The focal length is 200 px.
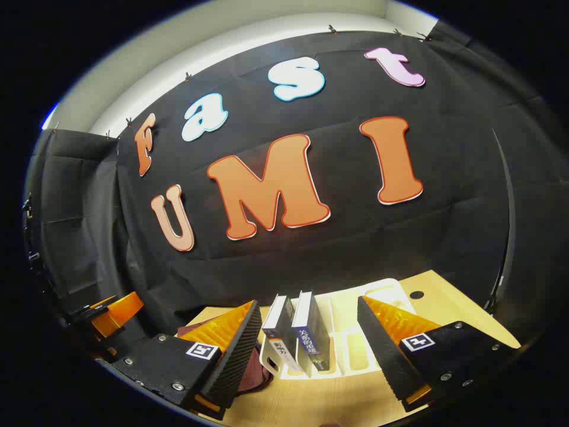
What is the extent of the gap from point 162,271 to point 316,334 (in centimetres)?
79.2

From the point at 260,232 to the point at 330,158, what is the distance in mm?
342

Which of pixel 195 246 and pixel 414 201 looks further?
pixel 195 246

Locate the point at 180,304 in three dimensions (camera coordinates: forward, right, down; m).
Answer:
(0.706, -0.506, 0.479)

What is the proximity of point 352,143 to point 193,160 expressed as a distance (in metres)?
0.541

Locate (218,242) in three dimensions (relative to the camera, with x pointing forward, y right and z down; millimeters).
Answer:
(662, -244, 120)

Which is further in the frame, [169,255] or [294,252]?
[169,255]

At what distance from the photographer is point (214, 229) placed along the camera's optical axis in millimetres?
651

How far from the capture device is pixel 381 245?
56.5 centimetres

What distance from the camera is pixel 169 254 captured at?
0.724 metres

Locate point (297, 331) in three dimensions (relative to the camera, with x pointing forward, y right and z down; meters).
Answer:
(0.298, 0.021, 0.255)

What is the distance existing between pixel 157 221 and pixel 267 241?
0.509 metres

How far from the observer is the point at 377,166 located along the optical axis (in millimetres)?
501

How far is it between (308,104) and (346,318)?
2.440ft

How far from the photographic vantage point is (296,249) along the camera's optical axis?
24.06 inches

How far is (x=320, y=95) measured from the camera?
0.495 m

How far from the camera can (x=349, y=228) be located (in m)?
0.563

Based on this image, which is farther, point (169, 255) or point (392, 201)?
point (169, 255)

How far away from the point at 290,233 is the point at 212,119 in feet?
1.770

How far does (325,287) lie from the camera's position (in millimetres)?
658

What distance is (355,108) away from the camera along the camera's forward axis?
482 millimetres
